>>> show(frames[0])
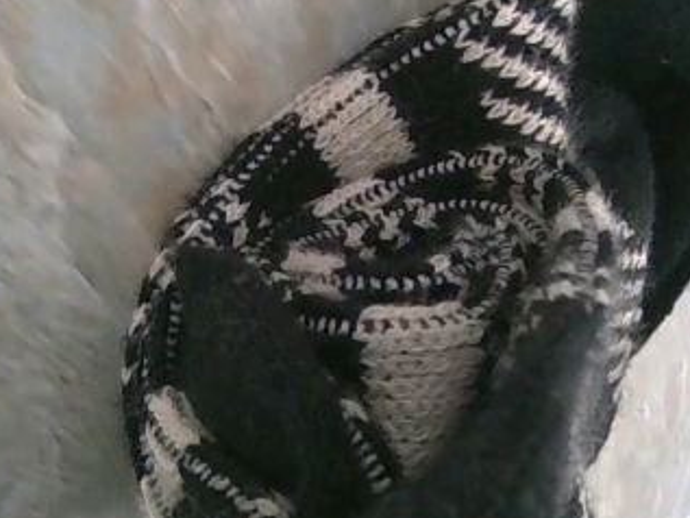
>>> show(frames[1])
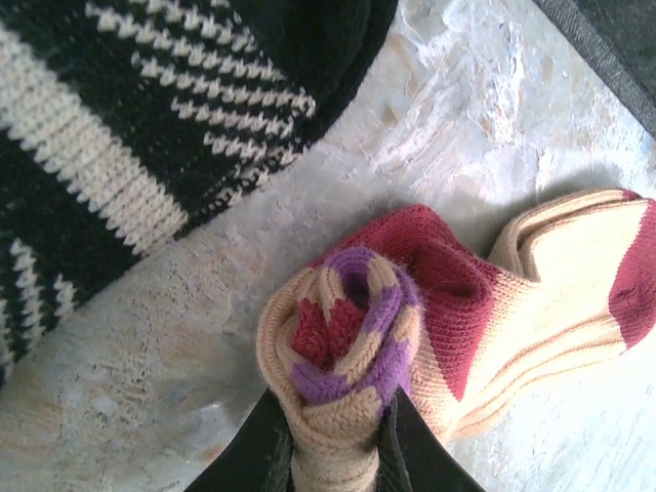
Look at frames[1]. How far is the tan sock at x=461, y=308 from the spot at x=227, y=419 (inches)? 2.5
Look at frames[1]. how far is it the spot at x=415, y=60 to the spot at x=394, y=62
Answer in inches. 0.3
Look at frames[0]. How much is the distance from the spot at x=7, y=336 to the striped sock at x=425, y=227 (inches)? 1.8
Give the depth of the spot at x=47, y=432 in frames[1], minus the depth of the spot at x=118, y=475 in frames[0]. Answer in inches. -1.0
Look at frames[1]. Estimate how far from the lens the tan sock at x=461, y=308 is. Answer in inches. 3.8
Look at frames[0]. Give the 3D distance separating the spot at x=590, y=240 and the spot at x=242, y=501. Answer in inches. 1.6
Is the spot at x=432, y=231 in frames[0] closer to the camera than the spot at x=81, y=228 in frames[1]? No
